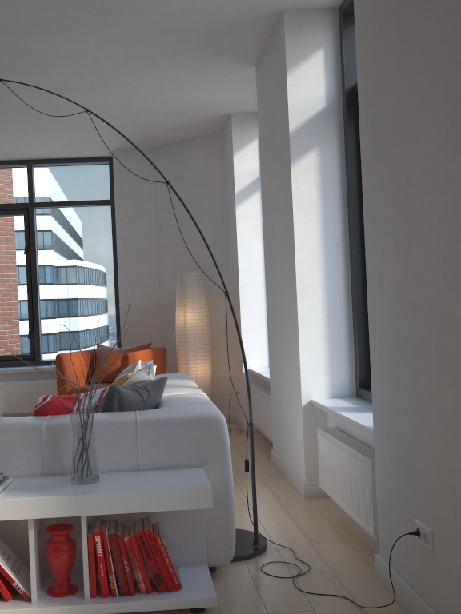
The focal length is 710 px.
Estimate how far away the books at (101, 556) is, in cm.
286.2
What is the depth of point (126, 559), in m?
2.829
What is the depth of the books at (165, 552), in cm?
289.1
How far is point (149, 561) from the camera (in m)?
2.824
